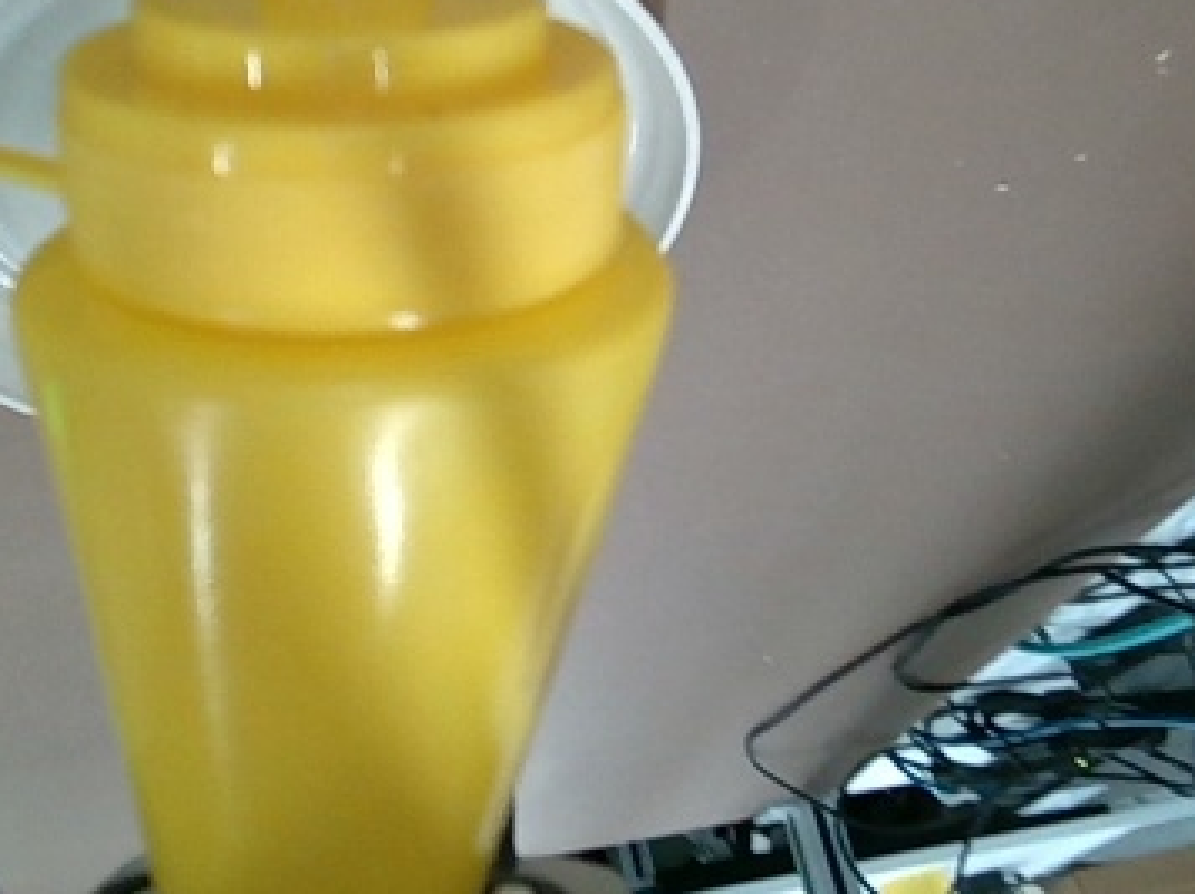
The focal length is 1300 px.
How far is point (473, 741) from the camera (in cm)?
8.7
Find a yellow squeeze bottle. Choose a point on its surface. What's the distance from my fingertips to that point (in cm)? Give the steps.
Where the fingertips would meet: pixel (418, 808), depth: about 16.4 cm
Yellow squeeze bottle: pixel (343, 323), depth: about 7.3 cm
Ahead = object depth - fingertip depth = 7.3 - 16.4 = -9.1 cm
Right of the fingertips: about 0.2 cm
Down from the fingertips: about -6.1 cm
Distance = sqrt(ahead^2 + right^2 + down^2) = sqrt((-9.1)^2 + 0.2^2 + (-6.1)^2) = 11.0 cm
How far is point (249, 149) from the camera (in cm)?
7.0
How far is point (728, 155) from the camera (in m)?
0.354
